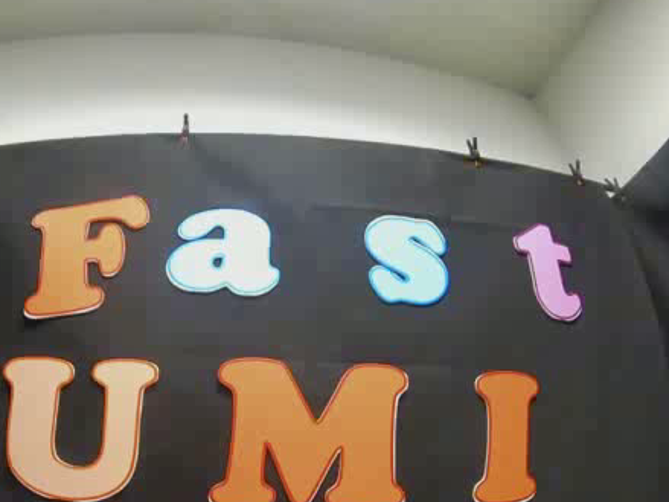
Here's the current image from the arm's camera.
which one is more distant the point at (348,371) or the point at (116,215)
point at (116,215)
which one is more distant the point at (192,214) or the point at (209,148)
point at (209,148)
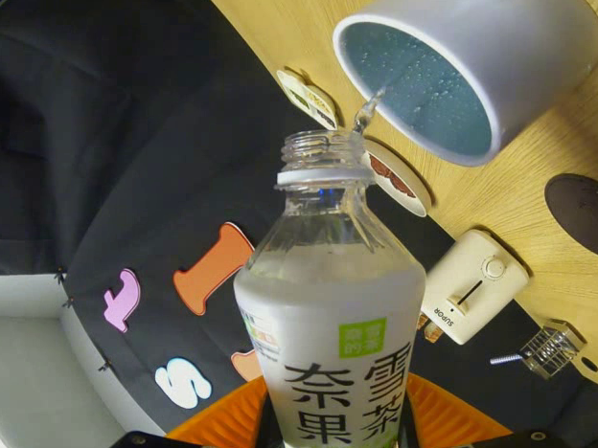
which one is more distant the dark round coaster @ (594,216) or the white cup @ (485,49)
dark round coaster
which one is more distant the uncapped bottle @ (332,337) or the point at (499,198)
point at (499,198)
